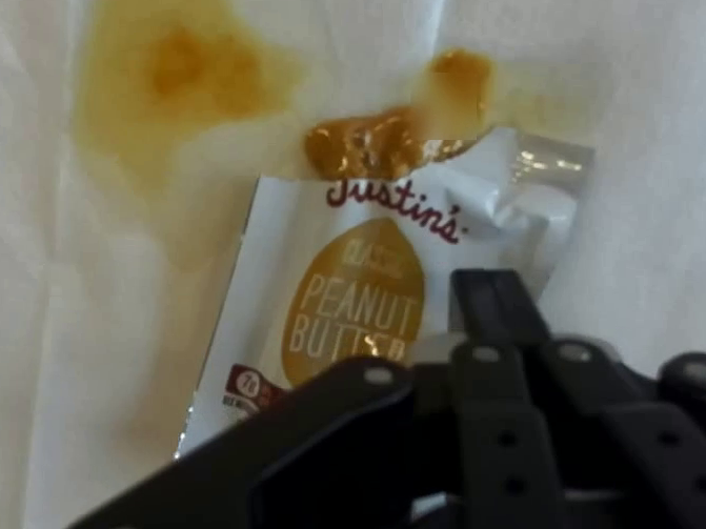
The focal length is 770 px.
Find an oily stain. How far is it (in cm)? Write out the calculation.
Location: (184, 74)
Endpoints: (93, 154), (231, 7)
Apparent size = √((231 − 93)² + (154 − 7)²) = 202 px
True size ≈ 4.9 cm
Depth = focal length × true size ÷ apparent size = 770 × 4.9 ÷ 202 = 18.7 cm
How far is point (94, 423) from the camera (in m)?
0.21
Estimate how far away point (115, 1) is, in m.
0.18
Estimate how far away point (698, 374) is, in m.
0.12
